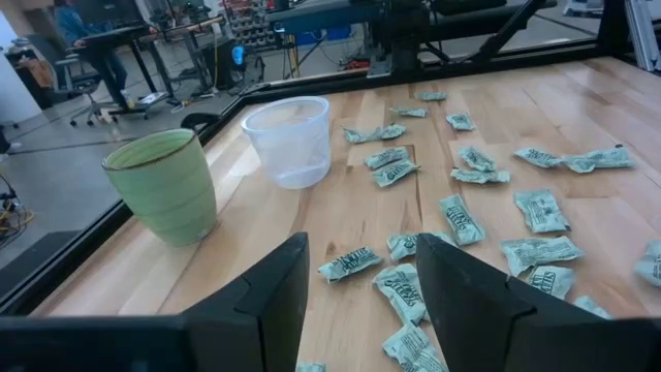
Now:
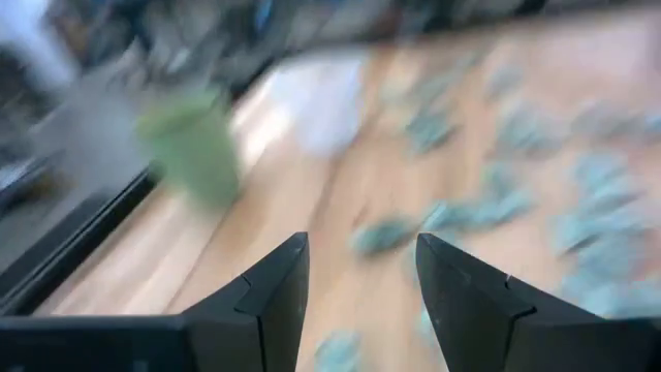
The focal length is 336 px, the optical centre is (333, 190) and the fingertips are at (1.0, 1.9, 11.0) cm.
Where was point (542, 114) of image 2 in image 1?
[493, 153]
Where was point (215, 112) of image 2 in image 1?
[190, 147]
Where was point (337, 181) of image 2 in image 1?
[309, 215]
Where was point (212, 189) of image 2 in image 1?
[186, 222]
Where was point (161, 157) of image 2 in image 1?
[134, 190]
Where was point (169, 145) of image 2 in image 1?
[143, 178]
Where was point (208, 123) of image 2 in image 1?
[185, 156]
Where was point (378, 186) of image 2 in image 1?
[349, 220]
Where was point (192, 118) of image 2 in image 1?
[168, 152]
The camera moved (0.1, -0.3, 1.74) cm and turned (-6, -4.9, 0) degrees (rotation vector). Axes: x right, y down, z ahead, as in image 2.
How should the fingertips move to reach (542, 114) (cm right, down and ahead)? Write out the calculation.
In image 1: (493, 153)
Lens distortion: small
With the camera's turn undone = (493, 153) rotated by (6, 4.9, 0) degrees = (533, 114)
Parallax in x = 533 - 542 = -9 px, too small to triangulate
Depth by eye ≈ 29.4 cm
Right of the camera ≈ 18.5 cm
Down from the camera ≈ -6.7 cm
From the fingertips = (right, down, depth) - fingertips = (18.5, -6.7, 29.4) - (1.0, 1.9, 11.0) = (17.5, -8.6, 18.4) cm
Between the fingers? no
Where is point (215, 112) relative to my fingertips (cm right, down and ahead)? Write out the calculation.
In image 1: (190, 147)
Lens distortion: small
With the camera's turn undone = (190, 147) rotated by (6, 4.9, 0) degrees = (221, 113)
Parallax in x = 221 - 215 = 6 px, too small to triangulate
Depth by eye ≈ 30.6 cm
Right of the camera ≈ -10.9 cm
Down from the camera ≈ -7.2 cm
From the fingertips = (right, down, depth) - fingertips = (-10.9, -7.2, 30.6) - (1.0, 1.9, 11.0) = (-11.9, -9.1, 19.6) cm
Between the fingers? no
